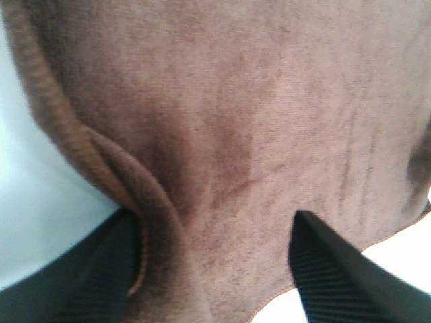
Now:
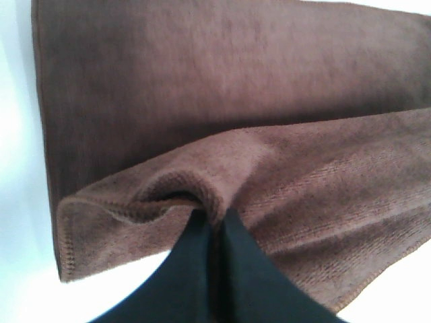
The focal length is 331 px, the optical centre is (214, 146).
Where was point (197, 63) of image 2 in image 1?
out of view
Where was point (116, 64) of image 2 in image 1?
out of view
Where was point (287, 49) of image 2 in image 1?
out of view
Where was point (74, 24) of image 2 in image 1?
out of view
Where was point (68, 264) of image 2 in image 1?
out of view
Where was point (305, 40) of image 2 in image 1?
out of view
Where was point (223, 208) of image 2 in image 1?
moved
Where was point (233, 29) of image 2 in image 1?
out of view
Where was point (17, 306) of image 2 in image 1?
out of view
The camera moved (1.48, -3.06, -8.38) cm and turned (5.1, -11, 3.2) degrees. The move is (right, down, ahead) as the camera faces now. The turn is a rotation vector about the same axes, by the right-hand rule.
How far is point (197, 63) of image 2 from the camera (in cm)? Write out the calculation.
Match in image 1: out of view, so can't triangulate
Depth by eye ≈ 19.3 cm
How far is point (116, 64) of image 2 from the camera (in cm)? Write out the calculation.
Match in image 1: out of view, so can't triangulate
Depth by eye ≈ 17.5 cm
